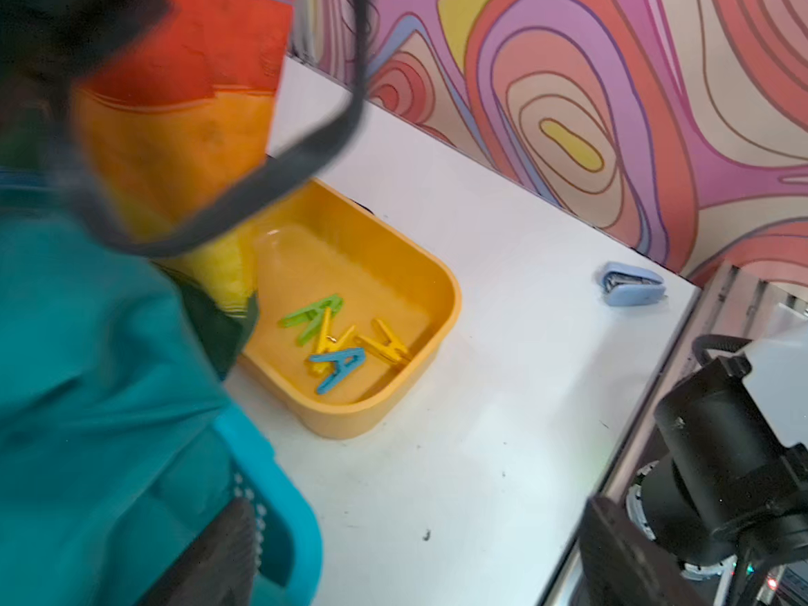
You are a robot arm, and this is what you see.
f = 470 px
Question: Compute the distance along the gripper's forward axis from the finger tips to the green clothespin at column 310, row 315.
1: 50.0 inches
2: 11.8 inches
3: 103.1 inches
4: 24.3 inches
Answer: 2

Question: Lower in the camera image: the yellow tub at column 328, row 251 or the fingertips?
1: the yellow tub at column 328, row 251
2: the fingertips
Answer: 2

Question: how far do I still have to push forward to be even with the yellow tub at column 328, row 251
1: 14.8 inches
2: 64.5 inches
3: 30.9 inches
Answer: 1

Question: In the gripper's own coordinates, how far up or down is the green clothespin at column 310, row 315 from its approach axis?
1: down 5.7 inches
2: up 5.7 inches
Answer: 1

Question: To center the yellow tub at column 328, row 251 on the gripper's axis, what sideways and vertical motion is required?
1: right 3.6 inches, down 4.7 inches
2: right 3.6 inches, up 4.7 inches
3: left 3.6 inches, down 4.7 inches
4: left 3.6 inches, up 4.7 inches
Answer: 3

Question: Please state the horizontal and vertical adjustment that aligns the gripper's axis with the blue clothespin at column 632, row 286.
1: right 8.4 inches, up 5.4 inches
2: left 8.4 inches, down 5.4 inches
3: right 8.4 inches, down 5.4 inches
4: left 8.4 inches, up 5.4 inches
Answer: 3

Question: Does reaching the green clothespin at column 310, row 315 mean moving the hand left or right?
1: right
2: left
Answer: 2

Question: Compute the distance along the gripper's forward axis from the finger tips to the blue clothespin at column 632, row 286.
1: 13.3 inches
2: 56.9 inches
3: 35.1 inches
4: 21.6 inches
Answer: 1

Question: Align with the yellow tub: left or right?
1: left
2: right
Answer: 1

